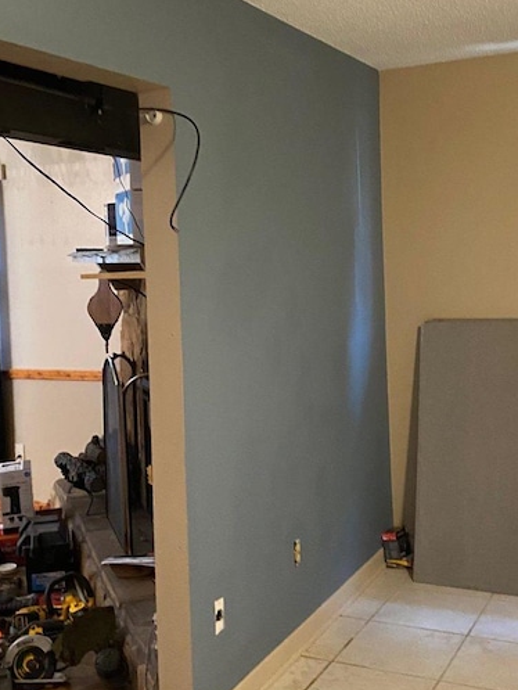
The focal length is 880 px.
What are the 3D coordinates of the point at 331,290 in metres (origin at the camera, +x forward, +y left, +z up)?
(3.70, -0.31, 0.23)

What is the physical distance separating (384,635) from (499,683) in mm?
550

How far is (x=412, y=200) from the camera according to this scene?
4.25 metres

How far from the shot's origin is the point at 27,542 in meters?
4.26

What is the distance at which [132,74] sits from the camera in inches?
94.1

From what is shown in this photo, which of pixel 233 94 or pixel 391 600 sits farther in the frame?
pixel 391 600

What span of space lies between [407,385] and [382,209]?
875 millimetres

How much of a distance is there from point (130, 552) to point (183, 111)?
6.95 ft

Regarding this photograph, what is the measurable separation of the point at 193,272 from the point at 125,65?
658 millimetres

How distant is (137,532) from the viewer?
4.06m

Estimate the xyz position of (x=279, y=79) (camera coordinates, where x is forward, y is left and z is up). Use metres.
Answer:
(3.21, -0.07, 0.98)

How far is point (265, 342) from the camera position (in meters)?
3.14

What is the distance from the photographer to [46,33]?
81.1 inches

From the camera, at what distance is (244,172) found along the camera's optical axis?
2.98 m

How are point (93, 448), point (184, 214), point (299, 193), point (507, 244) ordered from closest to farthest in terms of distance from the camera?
point (184, 214) → point (299, 193) → point (507, 244) → point (93, 448)

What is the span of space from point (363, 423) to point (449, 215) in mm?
1074

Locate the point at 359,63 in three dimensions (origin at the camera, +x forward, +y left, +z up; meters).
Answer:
(3.99, -0.46, 1.30)

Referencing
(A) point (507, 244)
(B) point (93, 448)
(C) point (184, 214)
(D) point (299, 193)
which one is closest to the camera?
(C) point (184, 214)

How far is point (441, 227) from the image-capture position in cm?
420

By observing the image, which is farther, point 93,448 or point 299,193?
point 93,448

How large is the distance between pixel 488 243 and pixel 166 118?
2035mm

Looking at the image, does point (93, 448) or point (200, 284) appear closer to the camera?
point (200, 284)

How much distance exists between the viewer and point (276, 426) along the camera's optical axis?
3232 millimetres
